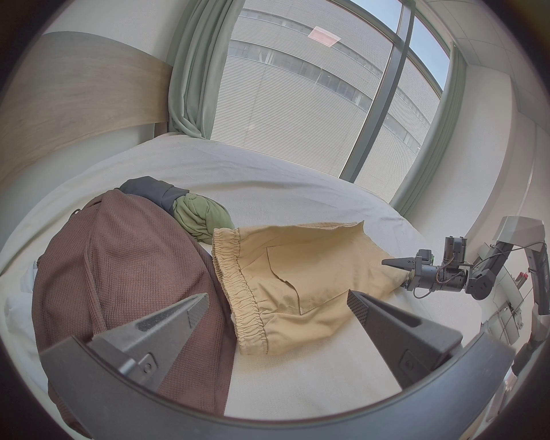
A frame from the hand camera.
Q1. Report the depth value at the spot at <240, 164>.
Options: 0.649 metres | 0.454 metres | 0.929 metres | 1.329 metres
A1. 0.649 metres

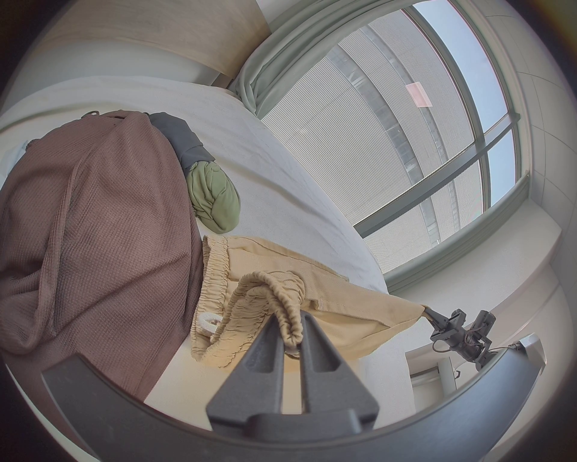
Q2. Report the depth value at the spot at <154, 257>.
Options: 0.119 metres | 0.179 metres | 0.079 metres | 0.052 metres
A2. 0.119 metres

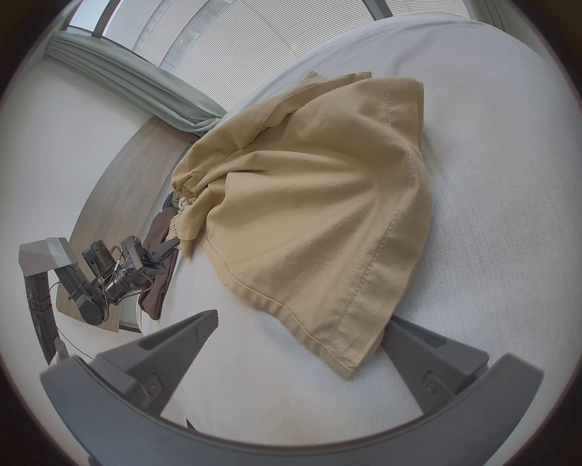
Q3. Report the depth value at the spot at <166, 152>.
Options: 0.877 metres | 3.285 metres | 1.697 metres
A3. 0.877 metres

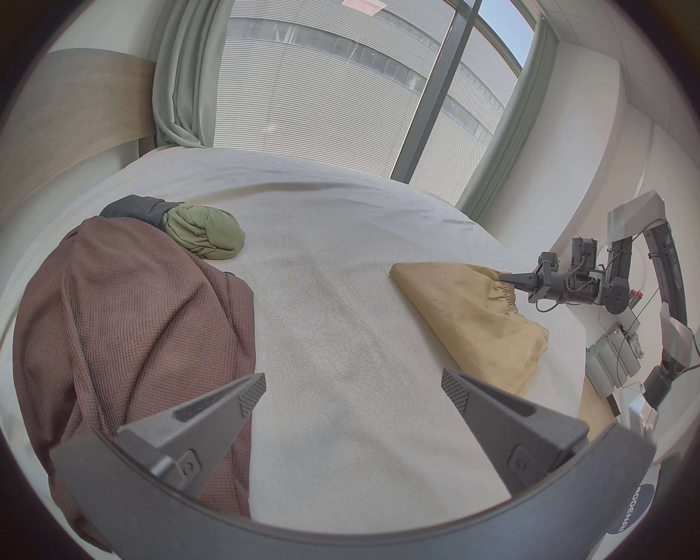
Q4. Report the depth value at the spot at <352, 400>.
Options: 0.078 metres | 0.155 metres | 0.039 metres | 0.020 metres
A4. 0.155 metres

